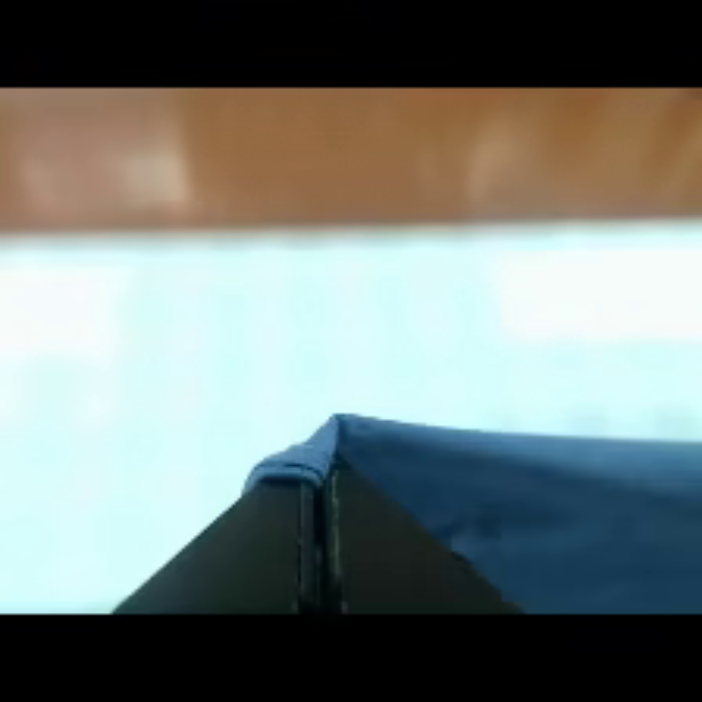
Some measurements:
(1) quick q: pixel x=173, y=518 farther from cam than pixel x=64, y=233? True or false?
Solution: False.
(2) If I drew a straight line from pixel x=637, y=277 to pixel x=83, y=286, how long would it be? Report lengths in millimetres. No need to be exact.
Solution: 511 mm.
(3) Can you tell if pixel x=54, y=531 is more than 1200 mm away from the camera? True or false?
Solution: False.
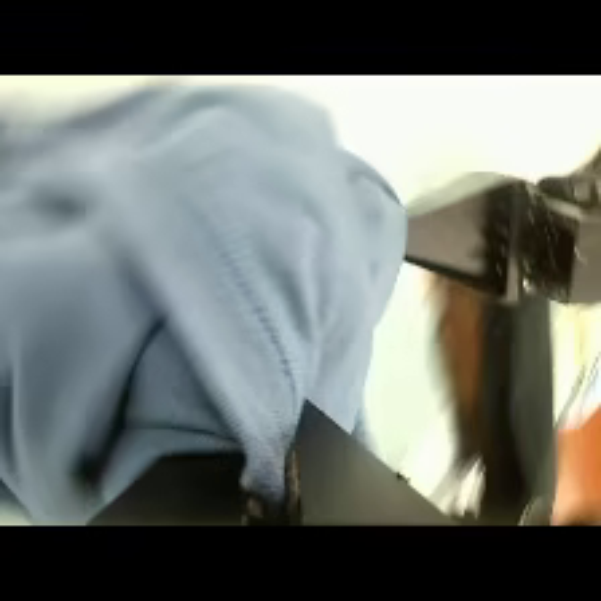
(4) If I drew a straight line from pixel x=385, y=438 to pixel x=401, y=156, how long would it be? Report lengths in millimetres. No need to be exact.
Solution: 234 mm.
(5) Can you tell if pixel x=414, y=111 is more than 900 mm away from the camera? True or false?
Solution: False.
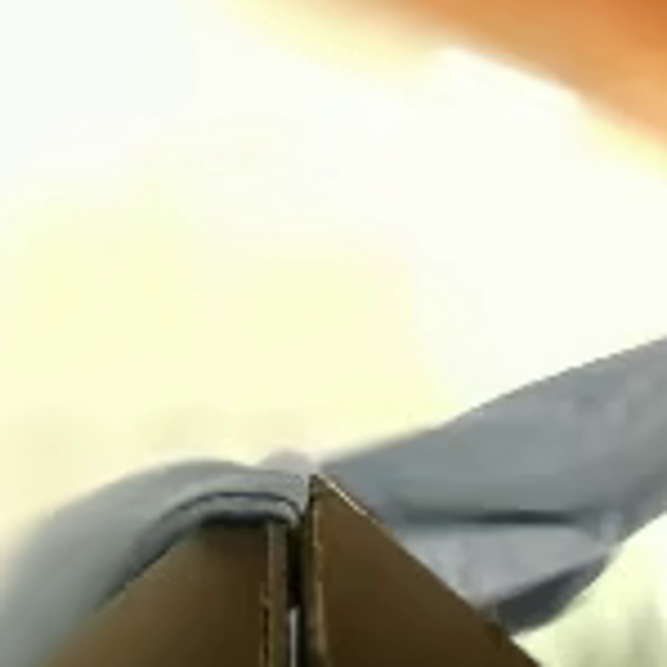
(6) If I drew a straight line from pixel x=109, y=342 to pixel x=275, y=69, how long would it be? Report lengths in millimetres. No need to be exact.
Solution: 229 mm.
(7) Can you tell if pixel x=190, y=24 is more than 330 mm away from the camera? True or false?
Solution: True.
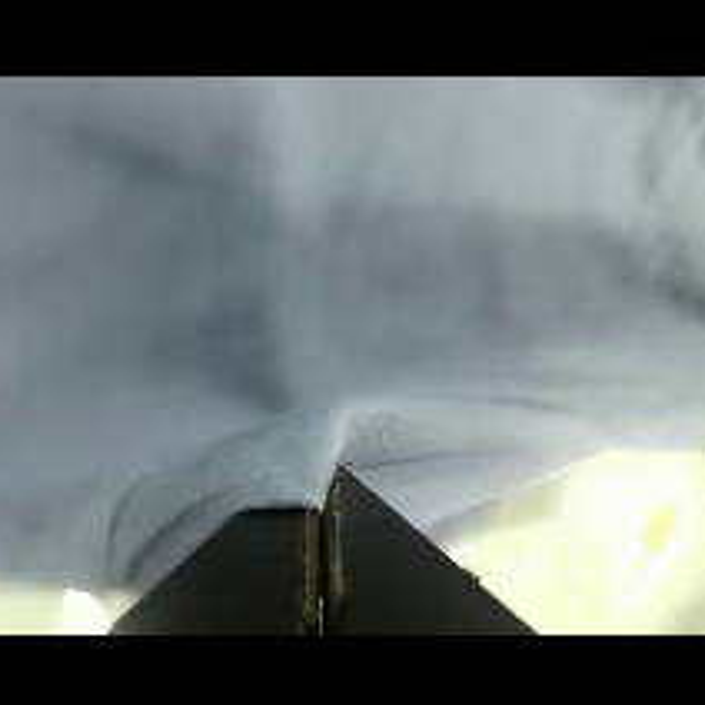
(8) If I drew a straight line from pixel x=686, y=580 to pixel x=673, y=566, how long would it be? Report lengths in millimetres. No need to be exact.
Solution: 29 mm.
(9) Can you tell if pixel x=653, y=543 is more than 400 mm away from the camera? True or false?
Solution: True.
